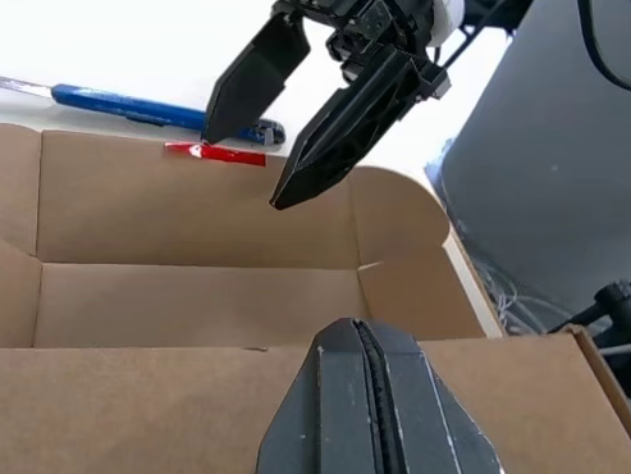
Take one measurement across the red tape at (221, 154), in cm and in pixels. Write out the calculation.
Real size ≈ 4.7 cm
Opposite edges: (164, 145), (265, 161)
Apparent size = √((265 - 164)² + (161 - 145)²) = 102 px
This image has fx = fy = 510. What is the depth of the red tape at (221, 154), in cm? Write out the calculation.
Depth = focal length × real size / apparent size = 510 × 4.7 / 102 = 23.5 cm
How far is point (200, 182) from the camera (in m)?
0.242
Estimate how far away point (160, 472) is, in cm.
8.4
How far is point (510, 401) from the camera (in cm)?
10.7
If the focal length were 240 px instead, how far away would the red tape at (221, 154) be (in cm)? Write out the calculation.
Depth = focal length × real size / apparent size = 240 × 4.7 / 102 = 11.1 cm
